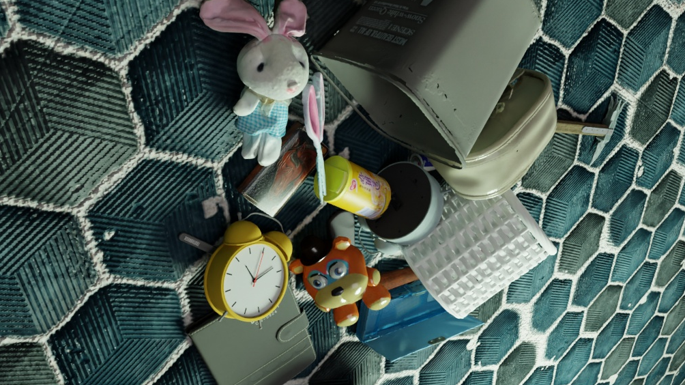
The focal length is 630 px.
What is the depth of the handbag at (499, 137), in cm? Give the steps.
Opposite edges: (550, 82), (449, 186)
Real size parallel to the image plane ≈ 21.4 cm
Apparent size = √((550 − 449)² + (186 − 82)²) = 145 px
Depth = focal length × real size / apparent size = 630 × 21.4 / 145 = 93.0 cm
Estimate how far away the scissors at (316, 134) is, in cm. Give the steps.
Opposite edges: (319, 72), (320, 203)
Real size parallel to the image plane ≈ 17.2 cm
Apparent size = √((320 − 319)² + (203 − 72)²) = 131 px
Depth = focal length × real size / apparent size = 630 × 17.2 / 131 = 82.7 cm
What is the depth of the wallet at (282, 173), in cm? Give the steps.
Opposite edges: (309, 138), (252, 204)
Real size parallel to the image plane ≈ 11.8 cm
Apparent size = √((309 − 252)² + (204 − 138)²) = 87 px
Depth = focal length × real size / apparent size = 630 × 11.8 / 87 = 85.4 cm
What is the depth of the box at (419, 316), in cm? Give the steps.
Opposite edges: (356, 334), (482, 322)
Real size parallel to the image plane ≈ 22.8 cm
Apparent size = √((482 − 356)² + (334 − 322)²) = 127 px
Depth = focal length × real size / apparent size = 630 × 22.8 / 127 = 113.1 cm
